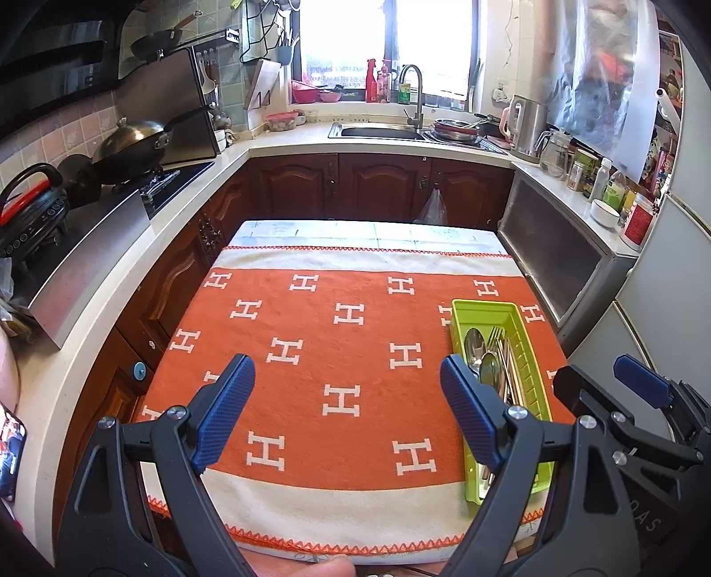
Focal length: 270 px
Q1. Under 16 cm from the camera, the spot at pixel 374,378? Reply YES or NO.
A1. NO

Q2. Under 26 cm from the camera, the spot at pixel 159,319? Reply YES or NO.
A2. NO

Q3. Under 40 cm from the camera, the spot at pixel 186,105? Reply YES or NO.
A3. NO

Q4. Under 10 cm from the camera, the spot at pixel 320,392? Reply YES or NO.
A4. NO

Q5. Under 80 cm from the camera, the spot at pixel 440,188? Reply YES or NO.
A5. NO

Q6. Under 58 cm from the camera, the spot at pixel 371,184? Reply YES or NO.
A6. NO

